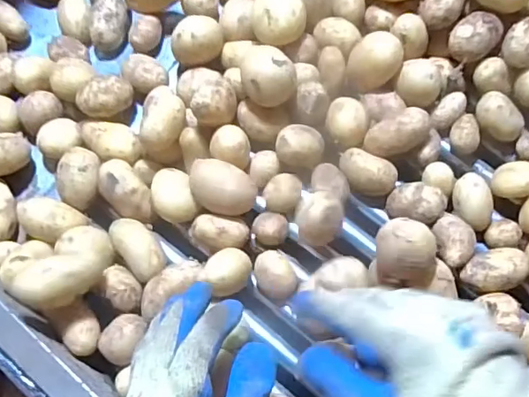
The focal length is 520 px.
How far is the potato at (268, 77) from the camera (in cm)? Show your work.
Opposite edges: (268, 45), (268, 109)
Real size: about 5.6 cm
Apparent size = 109 - 45 = 64 px
Distance = focal length * real size / apparent size = 520 * 5.6 / 64 = 45.5 cm
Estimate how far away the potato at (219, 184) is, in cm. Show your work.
Opposite edges: (189, 187), (257, 187)
Real size: about 5.8 cm
Apparent size = 257 - 189 = 68 px
Distance = focal length * real size / apparent size = 520 * 5.8 / 68 = 44.4 cm
